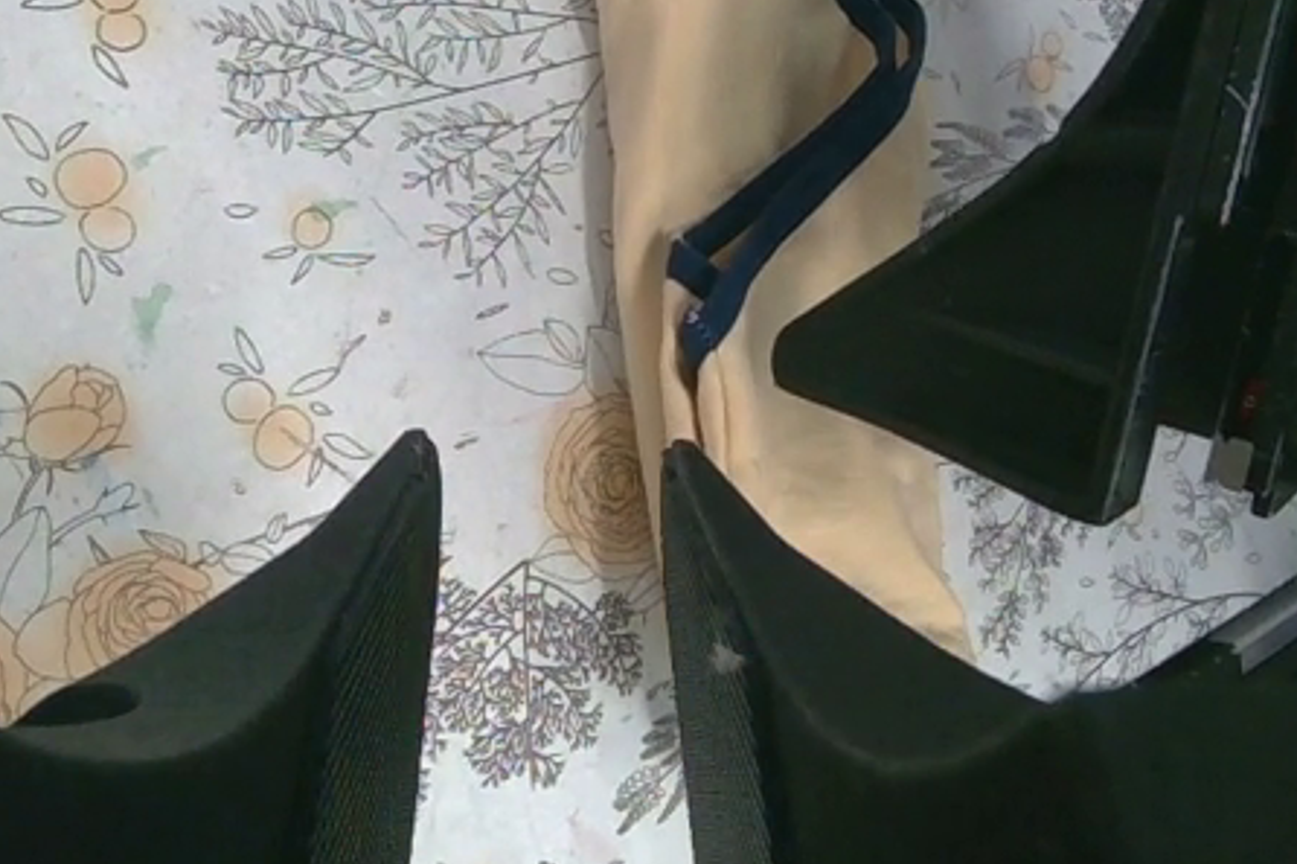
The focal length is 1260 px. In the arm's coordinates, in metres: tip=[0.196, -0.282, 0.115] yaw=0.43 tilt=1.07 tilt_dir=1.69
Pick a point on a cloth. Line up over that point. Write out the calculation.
Cloth: at (734, 50)
Spot straight below the gripper: (288, 455)
Gap right in the picture ~ 0.090 m
Gap up in the picture ~ 0.088 m
Picture right, in the arm's axes = (cos(yaw), sin(yaw)) = (cos(0.43), sin(0.43)) = (0.909, 0.417)
Picture up, in the arm's axes = (-sin(yaw), cos(yaw)) = (-0.417, 0.909)
Move = gap right * picture right + gap up * picture up = 0.090 * (0.909, 0.417) + 0.088 * (-0.417, 0.909) = (0.045, 0.118) m
Target = tip + move = (0.196, -0.282) + (0.045, 0.118) = (0.241, -0.164) m
Length of the move = sqrt(0.045**2 + 0.118**2) = 0.126 m
Lined up before the move (within 0.02 m)? 0.126 >= 0.02, so no
